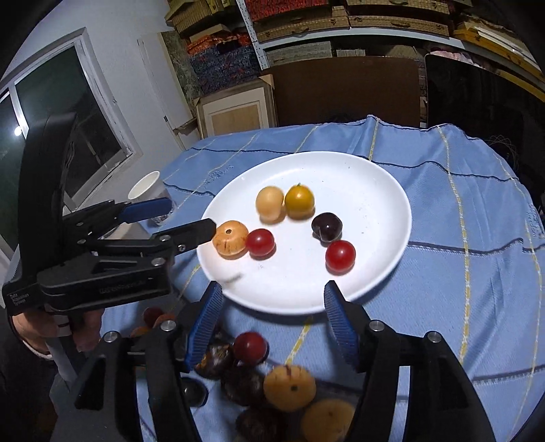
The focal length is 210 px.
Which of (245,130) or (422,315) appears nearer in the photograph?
(422,315)

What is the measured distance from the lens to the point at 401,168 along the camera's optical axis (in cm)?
28.6

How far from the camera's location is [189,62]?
3.656ft

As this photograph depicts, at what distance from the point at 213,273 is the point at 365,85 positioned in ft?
3.71

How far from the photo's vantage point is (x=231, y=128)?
1.27 meters

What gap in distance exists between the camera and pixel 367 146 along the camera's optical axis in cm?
33.8

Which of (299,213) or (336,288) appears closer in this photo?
(336,288)

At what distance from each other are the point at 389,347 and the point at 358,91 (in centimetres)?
117.6

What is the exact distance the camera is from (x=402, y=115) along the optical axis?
82.1 centimetres

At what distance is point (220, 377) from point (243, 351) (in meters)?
0.04

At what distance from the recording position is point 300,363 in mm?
155

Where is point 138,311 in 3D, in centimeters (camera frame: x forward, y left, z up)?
(23.6, 19.1, -11.3)

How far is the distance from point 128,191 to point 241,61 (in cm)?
113.4

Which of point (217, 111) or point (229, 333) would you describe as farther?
point (217, 111)

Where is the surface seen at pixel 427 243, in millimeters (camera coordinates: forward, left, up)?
(191, -174, -14)

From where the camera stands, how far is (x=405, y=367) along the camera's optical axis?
12.3 centimetres

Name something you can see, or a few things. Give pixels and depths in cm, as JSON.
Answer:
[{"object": "cloth", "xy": [318, 345], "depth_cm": 16.3}]

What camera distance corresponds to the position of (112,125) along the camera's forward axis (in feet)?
3.02
